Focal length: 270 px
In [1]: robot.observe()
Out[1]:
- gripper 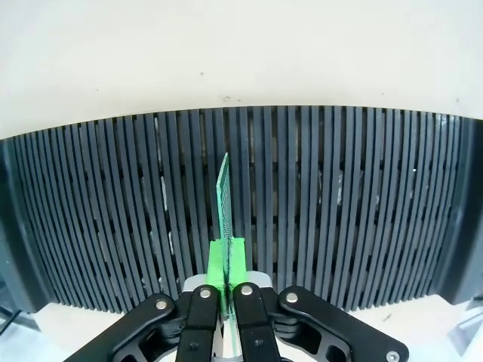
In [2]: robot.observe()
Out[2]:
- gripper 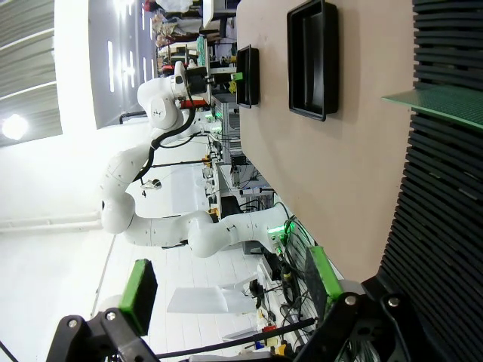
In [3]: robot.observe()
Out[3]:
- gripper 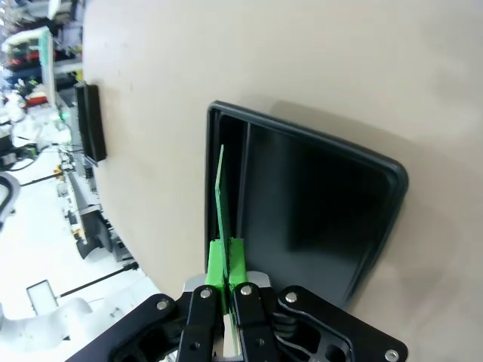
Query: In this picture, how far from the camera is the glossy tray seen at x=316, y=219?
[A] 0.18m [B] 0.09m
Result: A
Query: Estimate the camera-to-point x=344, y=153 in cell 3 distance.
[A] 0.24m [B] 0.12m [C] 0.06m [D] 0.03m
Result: B
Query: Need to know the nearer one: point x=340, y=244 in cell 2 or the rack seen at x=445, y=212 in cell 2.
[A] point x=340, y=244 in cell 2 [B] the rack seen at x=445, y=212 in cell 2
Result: B
